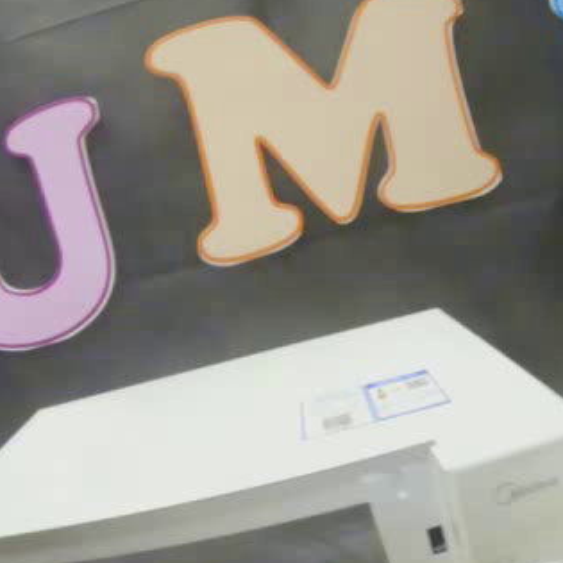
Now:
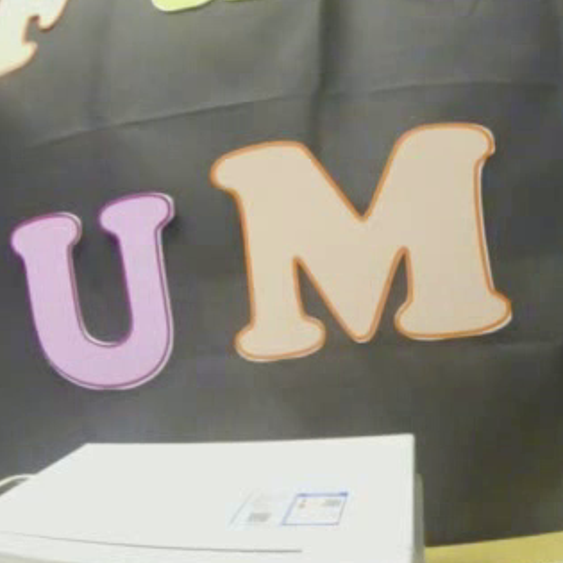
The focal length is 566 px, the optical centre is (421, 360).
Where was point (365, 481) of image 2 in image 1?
[436, 355]
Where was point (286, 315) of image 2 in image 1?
[255, 204]
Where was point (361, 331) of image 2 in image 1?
[343, 210]
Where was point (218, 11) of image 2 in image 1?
out of view
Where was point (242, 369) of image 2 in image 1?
[201, 283]
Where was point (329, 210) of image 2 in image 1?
[291, 80]
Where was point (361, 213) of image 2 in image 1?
[328, 81]
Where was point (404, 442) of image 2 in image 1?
[436, 315]
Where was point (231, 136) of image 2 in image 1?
[162, 24]
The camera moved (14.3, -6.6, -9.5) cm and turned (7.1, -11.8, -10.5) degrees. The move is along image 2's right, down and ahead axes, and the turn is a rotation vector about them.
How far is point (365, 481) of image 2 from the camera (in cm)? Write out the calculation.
Match in image 1: (436, 355)
Lens distortion: too large to triangulate
Estimated depth ≈ 49.0 cm
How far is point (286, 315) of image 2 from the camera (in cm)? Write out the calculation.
Match in image 1: (255, 204)
Lens distortion: too large to triangulate
Estimated depth ≈ 71.5 cm
